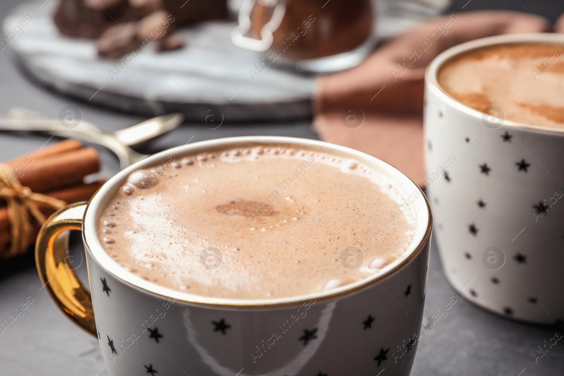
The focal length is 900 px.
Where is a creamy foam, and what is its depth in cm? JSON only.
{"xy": [256, 223], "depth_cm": 24.7}
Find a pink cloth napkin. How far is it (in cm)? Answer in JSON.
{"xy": [403, 85], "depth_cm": 43.3}
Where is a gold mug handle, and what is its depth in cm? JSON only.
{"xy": [61, 267], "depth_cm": 26.6}
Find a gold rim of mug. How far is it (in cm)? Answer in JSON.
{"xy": [263, 302], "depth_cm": 21.1}
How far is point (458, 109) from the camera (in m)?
0.289
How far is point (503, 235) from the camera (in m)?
0.296
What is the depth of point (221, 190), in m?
0.263
